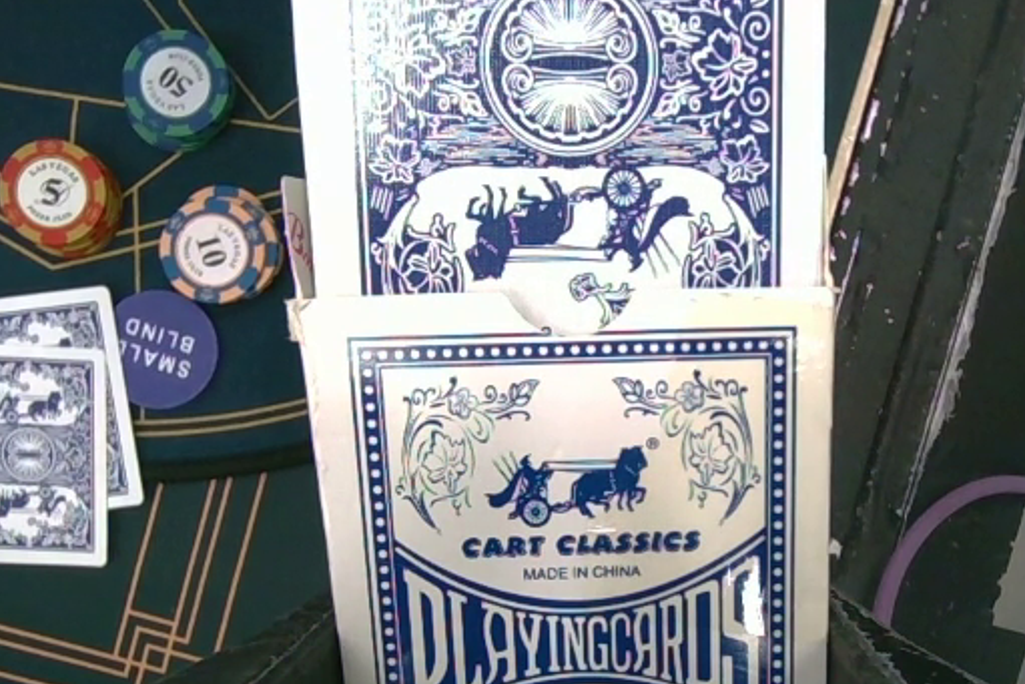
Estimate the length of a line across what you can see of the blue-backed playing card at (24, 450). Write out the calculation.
Actual span ≈ 8.7 cm
Endpoints: (23, 561), (26, 347)
Apparent span = √((26 - 23)² + (561 - 347)²) = 214 px
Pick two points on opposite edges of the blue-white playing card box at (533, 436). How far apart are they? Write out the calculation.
Actual span ≈ 6.4 cm
Endpoints: (313, 436), (827, 436)
Apparent span = 827 - 313 = 514 px
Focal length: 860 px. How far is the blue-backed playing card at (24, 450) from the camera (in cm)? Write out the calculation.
Distance from the camera = focal length × actual span / apparent span = 860 × 8.7 / 214 = 35.0 cm
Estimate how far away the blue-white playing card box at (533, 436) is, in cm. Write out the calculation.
Distance from the camera = focal length × actual span / apparent span = 860 × 6.4 / 514 = 10.7 cm
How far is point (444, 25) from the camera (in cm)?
10.6
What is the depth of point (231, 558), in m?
0.352
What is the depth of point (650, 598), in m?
0.111
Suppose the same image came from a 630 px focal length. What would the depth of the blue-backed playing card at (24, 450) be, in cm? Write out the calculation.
Distance from the camera = focal length × actual span / apparent span = 630 × 8.7 / 214 = 25.6 cm
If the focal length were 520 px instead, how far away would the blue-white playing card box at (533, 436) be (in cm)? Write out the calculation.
Distance from the camera = focal length × actual span / apparent span = 520 × 6.4 / 514 = 6.5 cm
